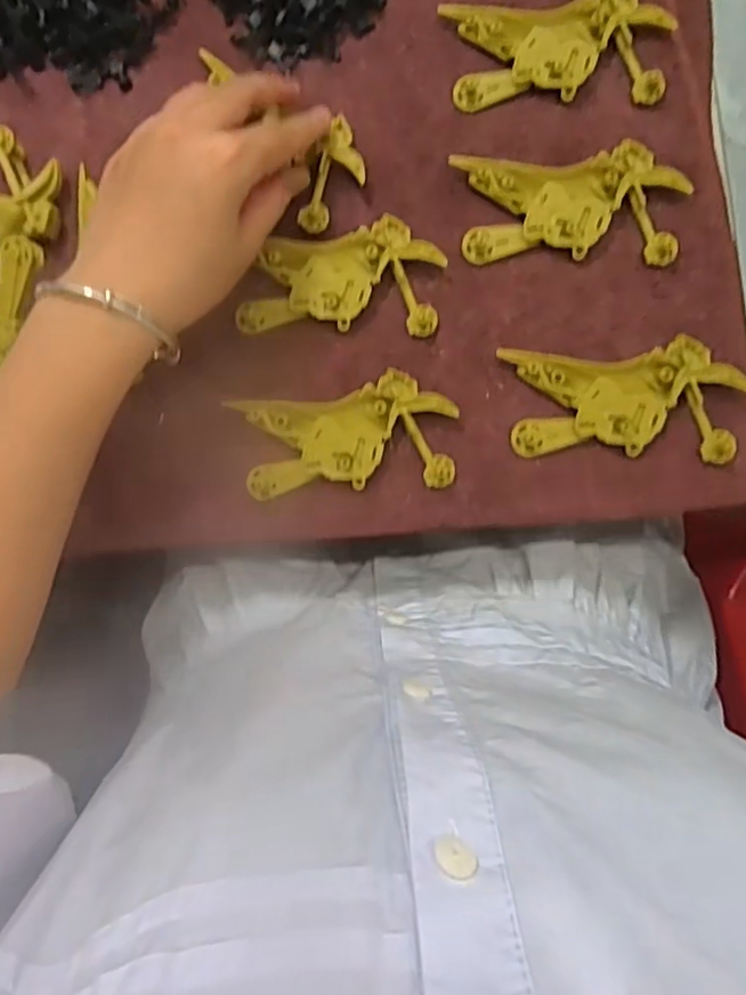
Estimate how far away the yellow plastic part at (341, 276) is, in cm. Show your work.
Opposite edges: (236, 310), (437, 315)
Physical span: about 9.7 cm
Apparent span = sqrt((437 - 236)^2 + (315 - 310)^2) = 201 px
Focal length: about 680 px
Depth = focal length * physical span / apparent span = 680 * 9.7 / 201 = 32.8 cm
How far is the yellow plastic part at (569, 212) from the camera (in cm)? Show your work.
Opposite edges: (469, 186), (692, 187)
Physical span: about 10.6 cm
Apparent span = sqrt((692 - 469)^2 + (187 - 186)^2) = 223 px
Depth = focal length * physical span / apparent span = 680 * 10.6 / 223 = 32.3 cm
